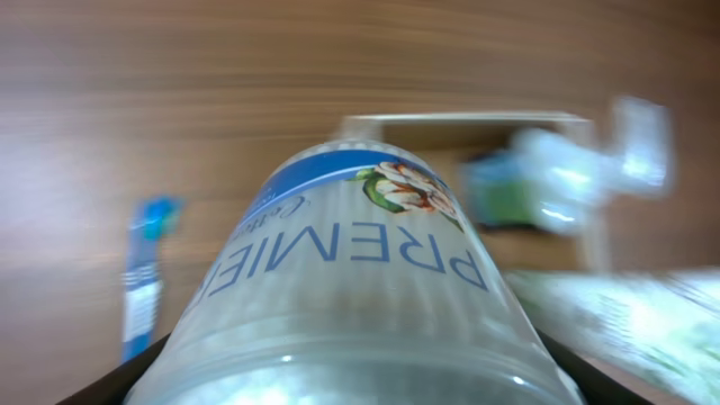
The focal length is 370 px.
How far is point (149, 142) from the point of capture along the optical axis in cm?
29.1

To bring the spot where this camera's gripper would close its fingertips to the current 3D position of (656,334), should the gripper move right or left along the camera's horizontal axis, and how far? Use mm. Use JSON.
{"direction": "right", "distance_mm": 176}

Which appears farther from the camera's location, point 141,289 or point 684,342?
point 141,289

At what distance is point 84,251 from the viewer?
0.27 m

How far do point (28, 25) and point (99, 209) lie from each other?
5.82 inches

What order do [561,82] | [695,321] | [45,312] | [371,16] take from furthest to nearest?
[561,82] → [371,16] → [45,312] → [695,321]

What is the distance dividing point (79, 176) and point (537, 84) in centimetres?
44.4

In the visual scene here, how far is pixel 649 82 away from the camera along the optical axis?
1.488ft

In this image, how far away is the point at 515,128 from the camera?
11.58 inches

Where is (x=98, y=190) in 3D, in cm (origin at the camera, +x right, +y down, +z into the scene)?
(-20.2, -1.0, 27.9)

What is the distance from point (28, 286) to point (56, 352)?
0.05m

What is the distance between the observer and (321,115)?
1.091ft

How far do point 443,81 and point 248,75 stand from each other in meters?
0.19

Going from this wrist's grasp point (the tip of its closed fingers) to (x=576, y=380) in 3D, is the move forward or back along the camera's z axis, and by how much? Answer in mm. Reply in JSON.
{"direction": "back", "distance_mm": 33}

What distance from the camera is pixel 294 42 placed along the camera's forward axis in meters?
0.33

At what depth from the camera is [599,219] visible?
0.41 m

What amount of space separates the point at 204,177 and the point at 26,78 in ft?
0.47

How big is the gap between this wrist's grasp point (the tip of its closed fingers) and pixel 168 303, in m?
0.25

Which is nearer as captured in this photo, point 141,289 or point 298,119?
point 141,289

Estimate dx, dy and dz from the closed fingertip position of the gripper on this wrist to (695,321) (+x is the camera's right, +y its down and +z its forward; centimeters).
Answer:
(19.1, 3.3, 11.0)

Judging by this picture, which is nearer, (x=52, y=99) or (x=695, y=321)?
(x=695, y=321)

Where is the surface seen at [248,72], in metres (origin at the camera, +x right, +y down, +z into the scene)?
(-0.098, -0.114, 0.317)

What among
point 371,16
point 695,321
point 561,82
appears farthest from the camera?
point 561,82

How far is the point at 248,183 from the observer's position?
1.020ft

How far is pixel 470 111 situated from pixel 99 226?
34.8 cm

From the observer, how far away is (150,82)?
0.29 meters

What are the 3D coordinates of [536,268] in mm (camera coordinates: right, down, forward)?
(186, 69, 387)
